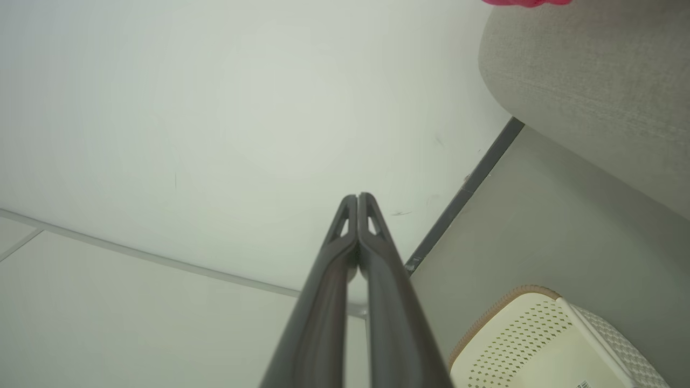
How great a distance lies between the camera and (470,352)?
48.9 centimetres

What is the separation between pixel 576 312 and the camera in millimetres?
316

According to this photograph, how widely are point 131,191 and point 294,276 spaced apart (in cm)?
59.7

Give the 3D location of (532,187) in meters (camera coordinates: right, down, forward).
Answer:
(0.447, -0.014, 0.618)

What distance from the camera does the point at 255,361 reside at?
0.799 meters

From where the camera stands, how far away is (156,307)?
0.818 meters

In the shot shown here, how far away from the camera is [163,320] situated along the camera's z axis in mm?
800

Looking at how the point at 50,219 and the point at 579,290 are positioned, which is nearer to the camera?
the point at 579,290

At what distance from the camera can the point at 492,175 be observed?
75.2 cm

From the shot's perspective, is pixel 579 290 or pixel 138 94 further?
pixel 138 94

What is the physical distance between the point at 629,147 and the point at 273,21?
62.9cm

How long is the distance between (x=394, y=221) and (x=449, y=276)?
0.757 feet

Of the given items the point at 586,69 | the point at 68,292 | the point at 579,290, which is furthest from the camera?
the point at 68,292

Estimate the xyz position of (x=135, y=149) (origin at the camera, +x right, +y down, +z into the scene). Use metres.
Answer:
(-0.566, -0.121, 0.714)

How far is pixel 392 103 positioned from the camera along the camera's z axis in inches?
26.47

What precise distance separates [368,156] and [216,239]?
1.938 ft

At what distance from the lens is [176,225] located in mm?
864

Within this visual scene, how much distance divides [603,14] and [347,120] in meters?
0.545

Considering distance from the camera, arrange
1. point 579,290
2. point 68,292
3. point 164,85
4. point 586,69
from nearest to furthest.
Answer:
1. point 586,69
2. point 579,290
3. point 164,85
4. point 68,292

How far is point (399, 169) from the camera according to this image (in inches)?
30.47

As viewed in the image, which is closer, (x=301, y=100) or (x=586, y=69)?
(x=586, y=69)

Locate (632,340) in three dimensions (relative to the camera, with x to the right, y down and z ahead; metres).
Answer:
(0.430, 0.219, 0.366)

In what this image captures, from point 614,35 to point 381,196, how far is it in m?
0.661
